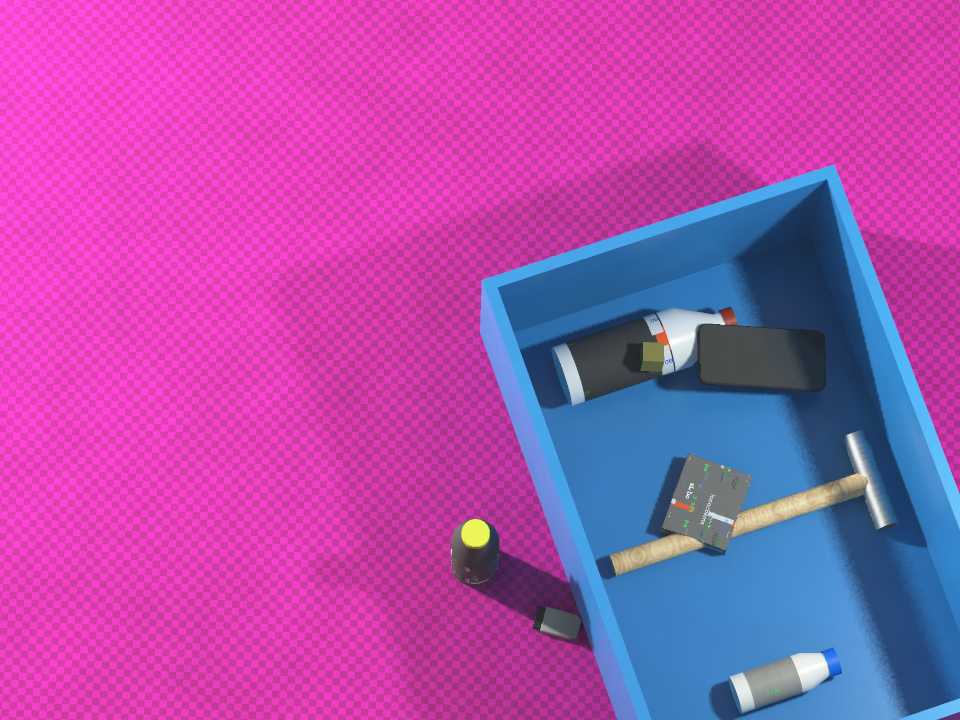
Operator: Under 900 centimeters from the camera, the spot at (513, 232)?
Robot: yep
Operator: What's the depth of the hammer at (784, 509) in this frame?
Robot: Close to 464 centimeters.
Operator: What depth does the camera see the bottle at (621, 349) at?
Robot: I'd say 464 centimeters.
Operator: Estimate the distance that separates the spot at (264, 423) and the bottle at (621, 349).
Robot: ~41 centimeters
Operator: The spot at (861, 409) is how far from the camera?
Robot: Depth: 469 centimeters.
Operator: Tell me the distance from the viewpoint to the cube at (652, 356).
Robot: 461 centimeters.
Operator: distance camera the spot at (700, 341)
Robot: I'd say 464 centimeters.
